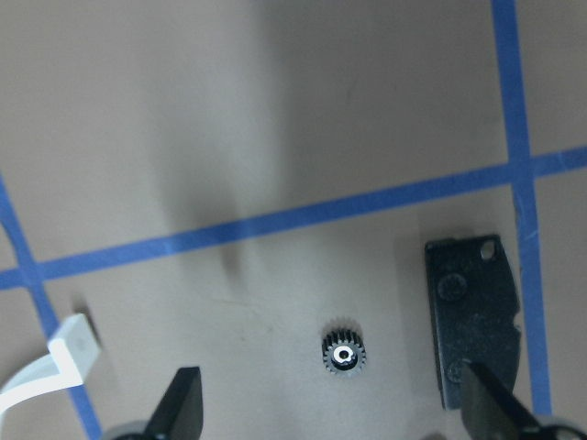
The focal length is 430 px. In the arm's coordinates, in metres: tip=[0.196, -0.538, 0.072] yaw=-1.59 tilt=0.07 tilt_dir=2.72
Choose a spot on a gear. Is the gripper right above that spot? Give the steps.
Gear: at (343, 348)
Going straight down, the gripper lands at: (323, 311)
Gap right in the picture: about 0.009 m
Gap up in the picture: about -0.019 m
Picture right, in the arm's axes = (cos(yaw), sin(yaw)) = (cos(-1.59), sin(-1.59)) = (-0.019, -1.000)
Picture up, in the arm's axes = (-sin(yaw), cos(yaw)) = (1.000, -0.019)
Move = gap right * picture right + gap up * picture up = 0.009 * (-0.019, -1.000) + (-0.019) * (1.000, -0.019) = (-0.019, -0.009) m
Goal = tip + move = (0.196, -0.538) + (-0.019, -0.009) = (0.177, -0.547) m
Distance to move = sqrt((-0.019)^2 + (-0.009)^2) = 0.021 m
Lined up (within 0.02 m)? 0.021 >= 0.02, so no
